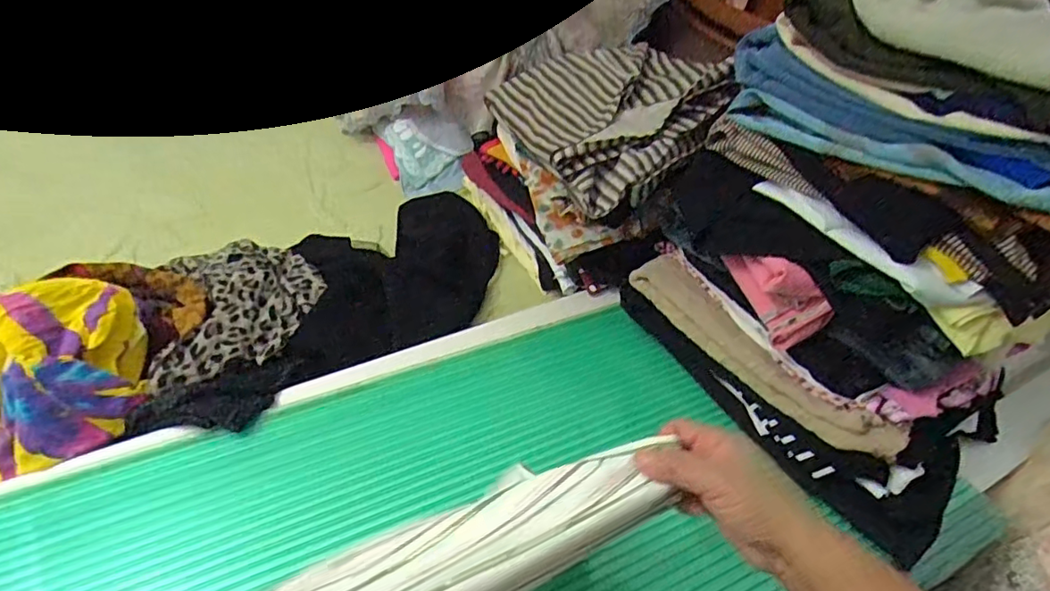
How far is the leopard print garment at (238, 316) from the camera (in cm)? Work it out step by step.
Endpoints: (149, 390), (320, 274)
Physical size ≈ 24.7 cm
Size in pixels = √((320 - 149)² + (390 - 274)²) = 207 px
Focal length ≈ 580 px
Distance = focal length · physical size / size in pixels = 580 · 24.7 / 207 = 69.2 cm
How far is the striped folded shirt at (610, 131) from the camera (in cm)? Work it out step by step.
Endpoints: (572, 205), (730, 59)
Physical size ≈ 26.2 cm
Size in pixels = √((730 - 572)² + (205 - 59)²) = 215 px
Distance = focal length · physical size / size in pixels = 580 · 26.2 / 215 = 70.7 cm
